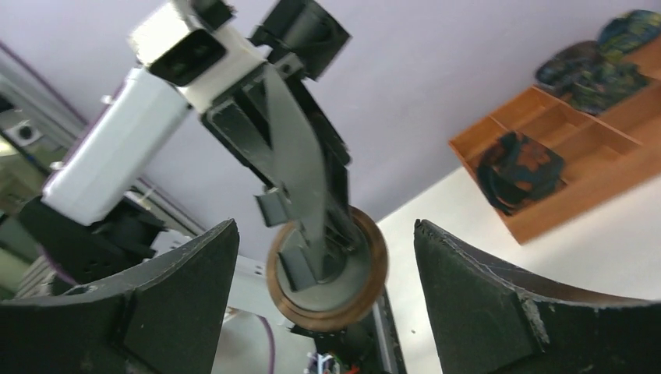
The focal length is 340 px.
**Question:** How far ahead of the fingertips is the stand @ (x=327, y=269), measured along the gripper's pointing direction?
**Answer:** 1.9 centimeters

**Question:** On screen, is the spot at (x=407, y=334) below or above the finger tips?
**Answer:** Below

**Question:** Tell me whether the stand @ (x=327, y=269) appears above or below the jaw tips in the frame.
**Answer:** Below

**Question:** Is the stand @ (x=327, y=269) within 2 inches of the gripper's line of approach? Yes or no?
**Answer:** No

